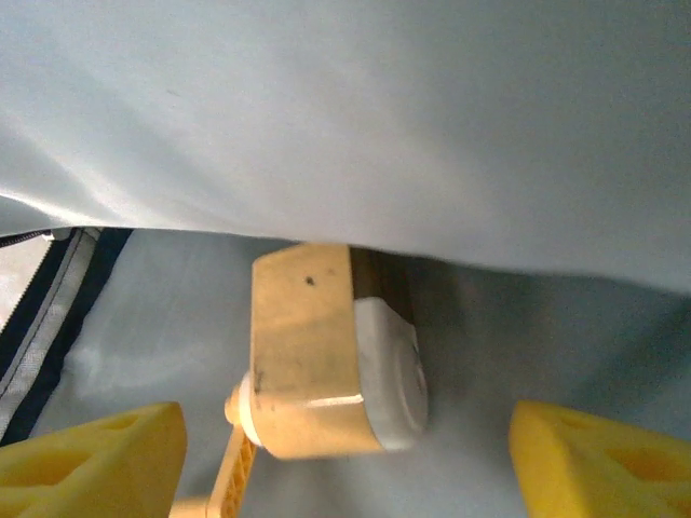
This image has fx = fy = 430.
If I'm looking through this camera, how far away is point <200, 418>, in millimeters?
~186 millimeters

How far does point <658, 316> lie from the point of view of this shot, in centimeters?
~15.8 centimeters

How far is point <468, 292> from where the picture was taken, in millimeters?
~180 millimeters

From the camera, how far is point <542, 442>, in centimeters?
~8.0 centimeters

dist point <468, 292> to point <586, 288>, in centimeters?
~4.6 centimeters

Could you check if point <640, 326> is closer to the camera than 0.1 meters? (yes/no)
no

